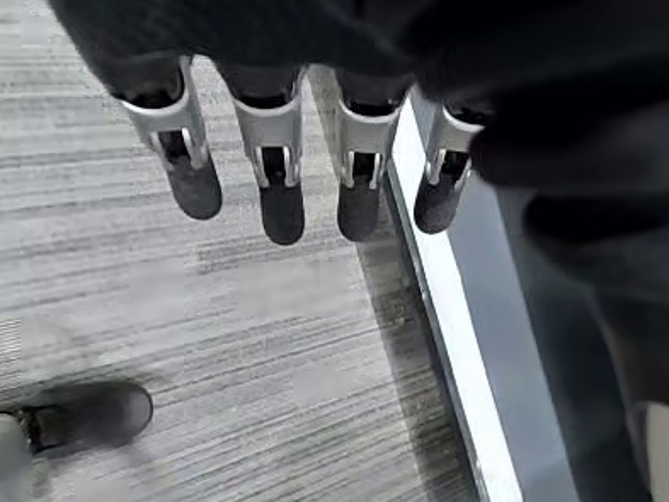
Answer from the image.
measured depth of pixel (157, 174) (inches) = 22
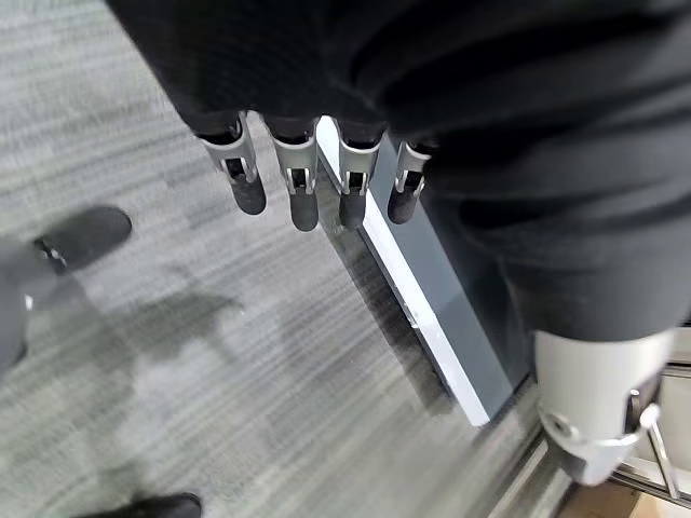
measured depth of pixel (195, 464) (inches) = 20
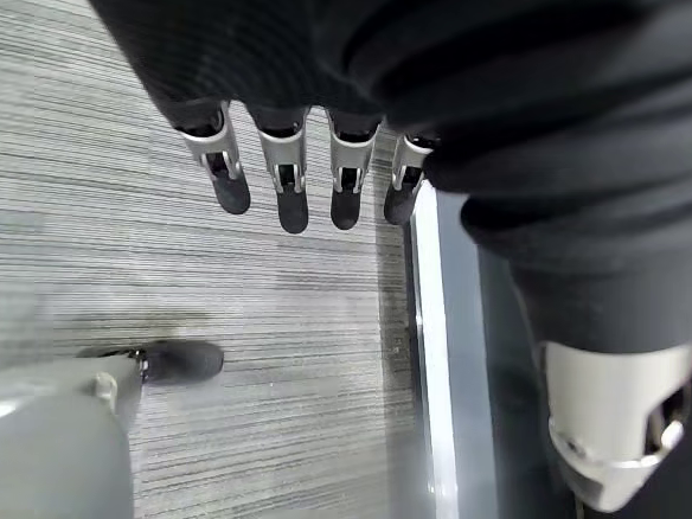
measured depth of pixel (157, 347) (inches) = 20
